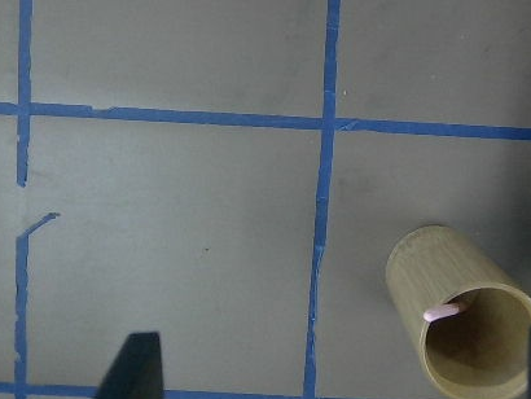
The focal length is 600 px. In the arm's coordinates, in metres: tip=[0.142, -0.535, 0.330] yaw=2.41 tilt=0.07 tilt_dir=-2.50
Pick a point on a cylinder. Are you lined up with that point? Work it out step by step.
Cylinder: at (463, 325)
Going straight down, the gripper lands at: (307, 178)
Gap right in the image ≈ 0.120 m
Gap up in the image ≈ -0.118 m
Image right, in the arm's axes = (cos(yaw), sin(yaw)) = (cos(2.41), sin(2.41)) = (-0.744, 0.668)
Image up, in the arm's axes = (-sin(yaw), cos(yaw)) = (-0.668, -0.744)
Move = gap right × image right + gap up × image up = 0.120 × (-0.744, 0.668) + (-0.118) × (-0.668, -0.744) = (-0.010, 0.168) m
Target = tip + move = (0.142, -0.535) + (-0.010, 0.168) = (0.132, -0.367) m
Distance to move = √((-0.010)² + 0.168²) = 0.168 m
Lined up (within 0.02 m)? 0.168 ≥ 0.02, so no
